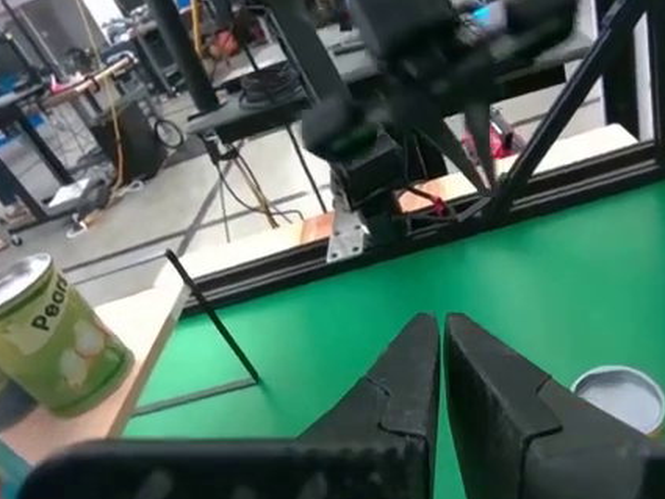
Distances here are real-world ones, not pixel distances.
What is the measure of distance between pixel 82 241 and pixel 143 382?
3.48 metres

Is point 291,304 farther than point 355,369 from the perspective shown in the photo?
Yes

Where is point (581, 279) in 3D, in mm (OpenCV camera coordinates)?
(249, 30, 479)

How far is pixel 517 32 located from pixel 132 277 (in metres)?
2.78

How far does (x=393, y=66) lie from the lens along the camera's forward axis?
0.30 m

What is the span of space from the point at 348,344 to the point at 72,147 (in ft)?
14.50

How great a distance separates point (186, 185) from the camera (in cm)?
369.5

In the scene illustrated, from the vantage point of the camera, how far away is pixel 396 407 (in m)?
0.06

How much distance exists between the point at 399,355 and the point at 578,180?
597 mm

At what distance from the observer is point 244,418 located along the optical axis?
0.52 meters

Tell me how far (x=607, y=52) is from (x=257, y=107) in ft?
2.13

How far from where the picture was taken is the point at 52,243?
146.92 inches

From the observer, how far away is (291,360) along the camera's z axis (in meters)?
0.56

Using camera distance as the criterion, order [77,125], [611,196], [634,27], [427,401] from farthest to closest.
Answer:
[77,125]
[611,196]
[634,27]
[427,401]

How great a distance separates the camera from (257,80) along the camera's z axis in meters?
1.02

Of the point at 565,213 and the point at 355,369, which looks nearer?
the point at 355,369

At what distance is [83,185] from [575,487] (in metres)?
4.37

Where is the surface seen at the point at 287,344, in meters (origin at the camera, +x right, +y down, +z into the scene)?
(-0.049, 0.108, 0.584)

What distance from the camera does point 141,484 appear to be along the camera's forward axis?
0.123ft

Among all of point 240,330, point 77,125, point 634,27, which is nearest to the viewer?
point 634,27

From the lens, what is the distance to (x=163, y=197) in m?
3.66

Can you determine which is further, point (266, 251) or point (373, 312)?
point (266, 251)

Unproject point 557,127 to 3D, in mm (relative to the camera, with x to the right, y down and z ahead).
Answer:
(245, -133, 523)
